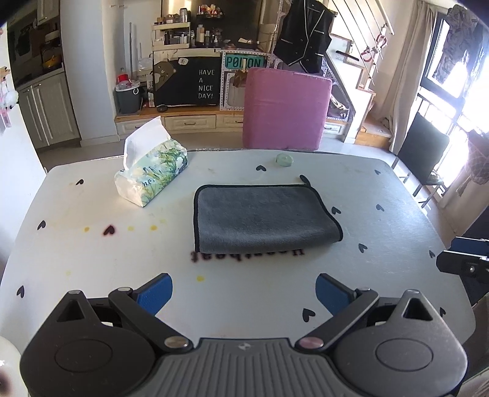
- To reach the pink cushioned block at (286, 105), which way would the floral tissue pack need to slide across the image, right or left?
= right
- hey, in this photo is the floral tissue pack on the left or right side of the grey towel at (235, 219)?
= left
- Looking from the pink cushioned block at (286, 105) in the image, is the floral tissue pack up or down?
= down
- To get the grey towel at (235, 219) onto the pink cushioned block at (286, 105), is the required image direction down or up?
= up
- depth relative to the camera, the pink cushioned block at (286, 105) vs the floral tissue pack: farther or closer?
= farther
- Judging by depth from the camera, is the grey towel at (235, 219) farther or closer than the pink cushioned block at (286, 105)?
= closer
